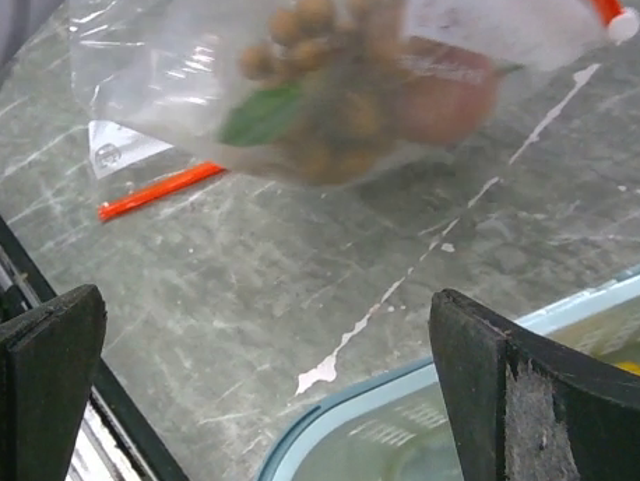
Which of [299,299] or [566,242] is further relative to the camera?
[299,299]

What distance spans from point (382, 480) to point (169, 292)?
0.745 feet

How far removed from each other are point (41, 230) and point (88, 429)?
19.9cm

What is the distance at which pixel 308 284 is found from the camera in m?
0.423

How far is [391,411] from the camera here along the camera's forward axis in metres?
0.239

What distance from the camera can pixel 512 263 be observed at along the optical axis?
0.388 metres

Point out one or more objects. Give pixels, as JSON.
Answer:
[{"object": "zip-top bag", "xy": [193, 27]}, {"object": "reddish fruit", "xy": [447, 99]}]

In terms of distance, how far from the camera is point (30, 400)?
104 mm

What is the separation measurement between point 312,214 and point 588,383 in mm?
362

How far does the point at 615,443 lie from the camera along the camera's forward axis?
0.222 ft

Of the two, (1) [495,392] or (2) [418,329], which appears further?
(2) [418,329]

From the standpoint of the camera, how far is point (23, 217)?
0.524 meters

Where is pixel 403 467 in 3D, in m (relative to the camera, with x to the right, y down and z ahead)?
(0.053, 0.145, 0.356)

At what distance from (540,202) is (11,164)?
50.3 cm

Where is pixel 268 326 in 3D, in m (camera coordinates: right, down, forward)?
(-0.040, 0.066, 0.421)

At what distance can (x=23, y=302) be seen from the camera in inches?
19.36

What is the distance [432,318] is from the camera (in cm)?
14.8

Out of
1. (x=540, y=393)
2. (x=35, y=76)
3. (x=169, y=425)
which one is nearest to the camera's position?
(x=540, y=393)
